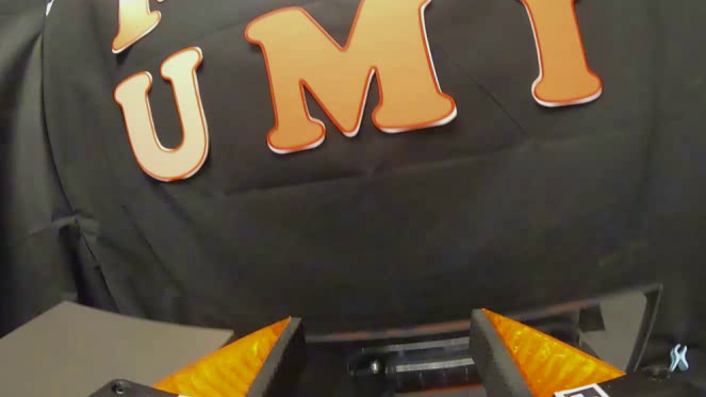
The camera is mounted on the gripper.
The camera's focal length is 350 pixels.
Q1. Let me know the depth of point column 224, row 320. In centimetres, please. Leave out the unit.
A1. 90.8

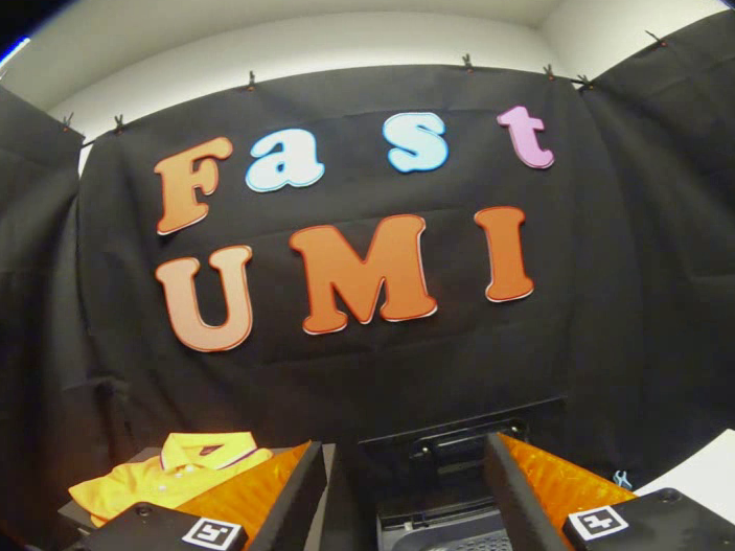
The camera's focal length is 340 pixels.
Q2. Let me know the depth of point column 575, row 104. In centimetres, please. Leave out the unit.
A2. 104.9

